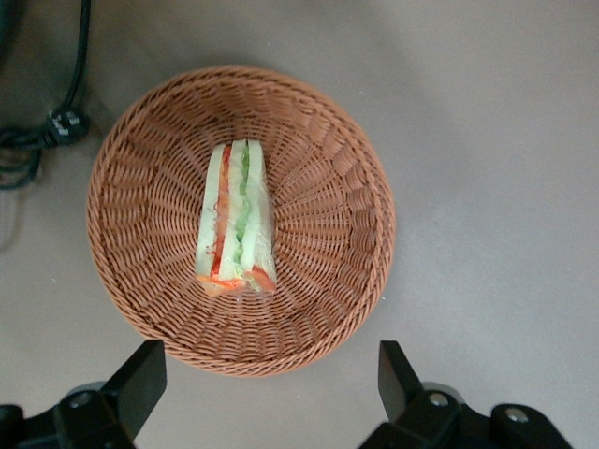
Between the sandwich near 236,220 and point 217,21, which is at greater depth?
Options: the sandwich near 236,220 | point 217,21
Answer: point 217,21
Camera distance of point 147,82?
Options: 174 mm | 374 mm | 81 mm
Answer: 374 mm
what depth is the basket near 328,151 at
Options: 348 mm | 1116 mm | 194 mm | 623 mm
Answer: 348 mm
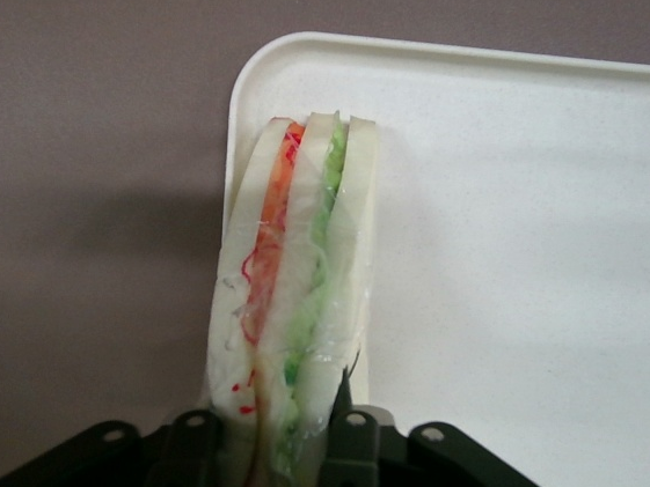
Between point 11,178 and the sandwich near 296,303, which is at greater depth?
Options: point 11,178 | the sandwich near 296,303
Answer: point 11,178
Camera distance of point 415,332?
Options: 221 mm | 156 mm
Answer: 221 mm
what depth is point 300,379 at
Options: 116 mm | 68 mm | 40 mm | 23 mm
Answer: 116 mm
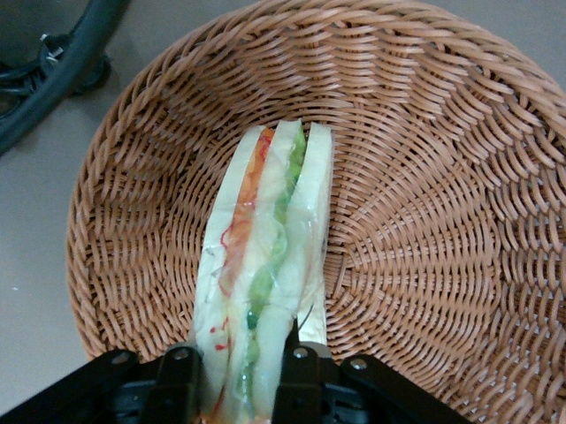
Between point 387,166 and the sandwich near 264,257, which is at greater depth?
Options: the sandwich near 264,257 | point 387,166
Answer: point 387,166
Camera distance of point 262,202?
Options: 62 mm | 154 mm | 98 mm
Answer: 154 mm
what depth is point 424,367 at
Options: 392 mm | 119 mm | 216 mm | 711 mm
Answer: 216 mm
